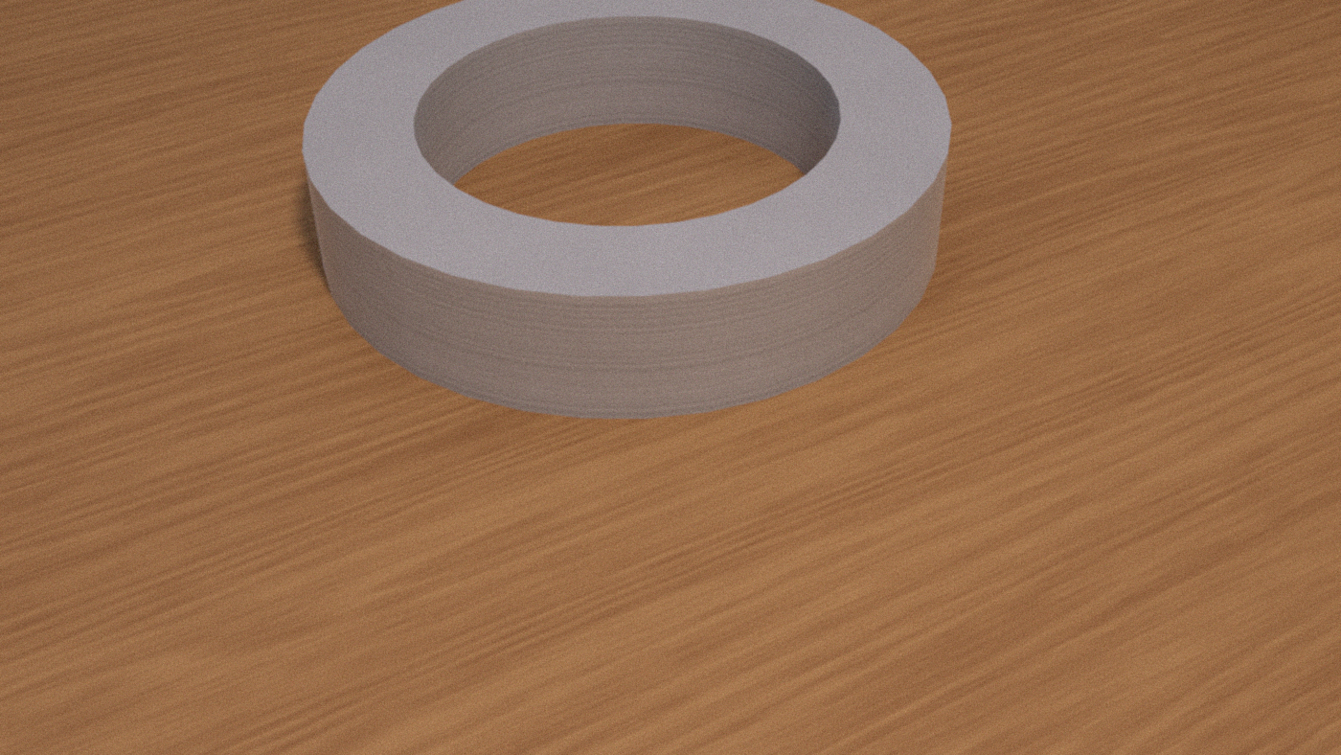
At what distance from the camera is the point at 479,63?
11.82 inches

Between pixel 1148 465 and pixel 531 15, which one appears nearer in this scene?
pixel 1148 465

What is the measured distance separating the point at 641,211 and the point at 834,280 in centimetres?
6.3

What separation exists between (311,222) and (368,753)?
12.7cm

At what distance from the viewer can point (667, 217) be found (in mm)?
296

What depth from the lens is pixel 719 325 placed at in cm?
24.0

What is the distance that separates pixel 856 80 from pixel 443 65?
0.253ft

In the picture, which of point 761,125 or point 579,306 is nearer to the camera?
point 579,306

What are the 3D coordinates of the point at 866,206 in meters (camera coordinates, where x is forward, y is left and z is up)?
(0.253, -0.032, 0.028)

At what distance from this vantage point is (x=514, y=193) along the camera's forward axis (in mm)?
303

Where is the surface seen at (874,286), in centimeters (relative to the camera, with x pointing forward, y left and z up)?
(25.4, -3.3, 1.5)

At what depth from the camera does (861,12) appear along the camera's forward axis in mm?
363

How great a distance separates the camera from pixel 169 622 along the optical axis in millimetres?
216

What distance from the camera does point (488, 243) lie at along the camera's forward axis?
0.246 metres

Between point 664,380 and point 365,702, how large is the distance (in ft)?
0.230

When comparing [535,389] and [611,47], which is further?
[611,47]

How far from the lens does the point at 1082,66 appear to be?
1.119 feet

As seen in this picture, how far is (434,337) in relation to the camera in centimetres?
25.0

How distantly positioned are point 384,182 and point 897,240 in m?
0.085

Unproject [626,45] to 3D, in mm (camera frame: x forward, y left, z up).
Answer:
(313, 9, 66)

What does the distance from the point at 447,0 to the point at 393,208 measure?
0.434 feet
